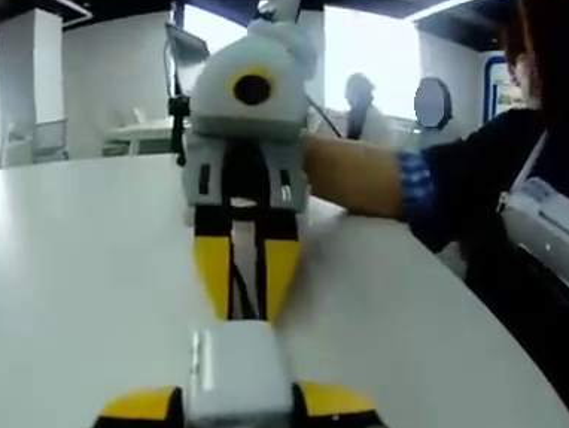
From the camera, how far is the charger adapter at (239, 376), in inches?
roughly 3.8 inches
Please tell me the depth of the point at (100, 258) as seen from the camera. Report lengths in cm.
roughly 23.3 centimeters
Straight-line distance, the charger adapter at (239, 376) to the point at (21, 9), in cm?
roughly 505.6 centimeters
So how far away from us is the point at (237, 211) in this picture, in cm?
roughly 20.2 centimeters
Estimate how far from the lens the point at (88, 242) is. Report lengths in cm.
roughly 26.2 centimeters
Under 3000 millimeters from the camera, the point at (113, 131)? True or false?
true
